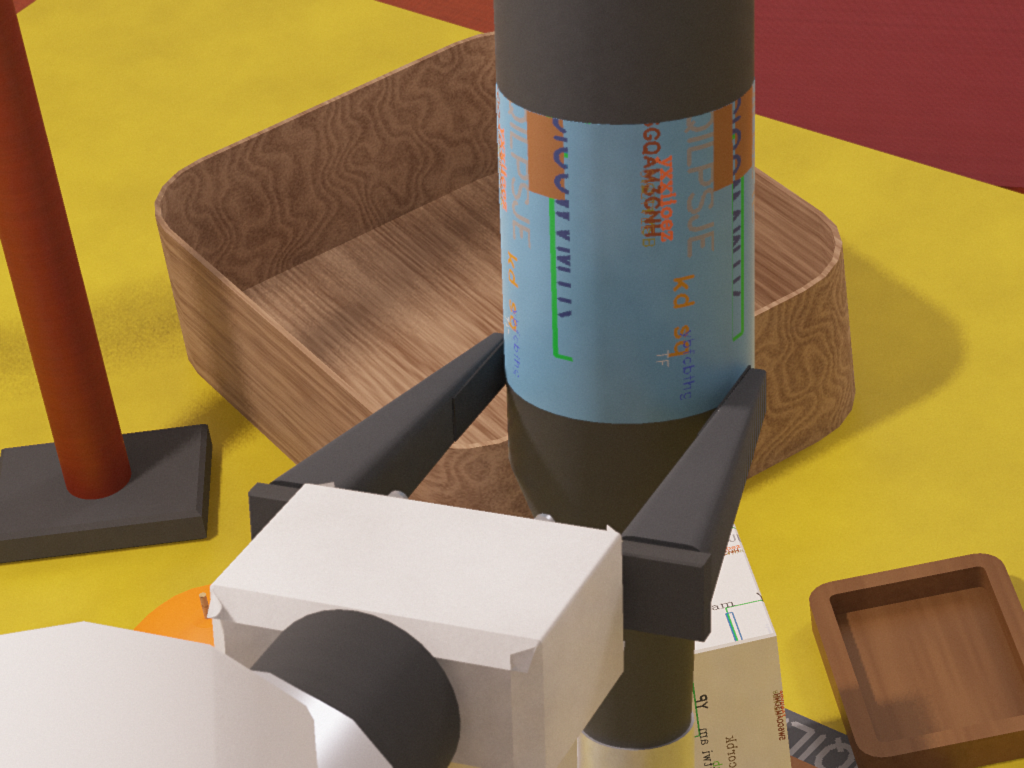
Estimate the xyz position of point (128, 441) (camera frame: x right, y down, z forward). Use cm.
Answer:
(-15.5, 2.3, 140.7)

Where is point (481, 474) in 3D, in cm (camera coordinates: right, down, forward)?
(-1.1, 3.3, 128.6)

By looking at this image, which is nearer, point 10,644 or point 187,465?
point 10,644

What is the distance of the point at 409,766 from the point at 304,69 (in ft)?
3.281

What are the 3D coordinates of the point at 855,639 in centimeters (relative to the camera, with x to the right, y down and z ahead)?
(12.5, 9.3, 127.3)

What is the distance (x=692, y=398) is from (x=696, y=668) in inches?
12.99

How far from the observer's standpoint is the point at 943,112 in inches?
119.17

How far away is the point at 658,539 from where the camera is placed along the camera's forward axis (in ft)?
2.436

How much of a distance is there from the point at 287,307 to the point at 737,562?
38.0 centimetres

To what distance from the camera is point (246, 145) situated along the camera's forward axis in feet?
4.813

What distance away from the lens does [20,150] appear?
128.2cm

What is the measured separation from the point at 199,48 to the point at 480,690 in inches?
39.91

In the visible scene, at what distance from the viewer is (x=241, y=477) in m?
1.403

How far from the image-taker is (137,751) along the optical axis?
23.37 inches

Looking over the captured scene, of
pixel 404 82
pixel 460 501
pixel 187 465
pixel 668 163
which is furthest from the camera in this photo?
pixel 404 82

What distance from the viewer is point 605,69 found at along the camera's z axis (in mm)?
777

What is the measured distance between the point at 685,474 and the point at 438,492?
528mm

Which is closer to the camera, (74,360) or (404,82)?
(74,360)

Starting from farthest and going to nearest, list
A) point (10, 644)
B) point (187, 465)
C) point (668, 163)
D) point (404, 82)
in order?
point (404, 82), point (187, 465), point (668, 163), point (10, 644)

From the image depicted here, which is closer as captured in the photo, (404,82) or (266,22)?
(404,82)

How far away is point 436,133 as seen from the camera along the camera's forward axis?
1.522 m

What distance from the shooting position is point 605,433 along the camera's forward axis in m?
0.817

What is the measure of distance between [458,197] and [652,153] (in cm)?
75.5
